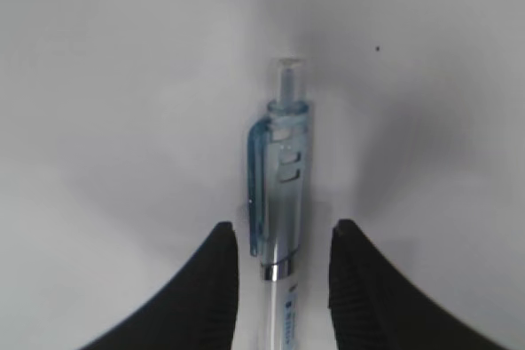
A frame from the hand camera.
### Find the distance between the pen and the camera.
A) 123 mm
B) 75 mm
A) 123 mm

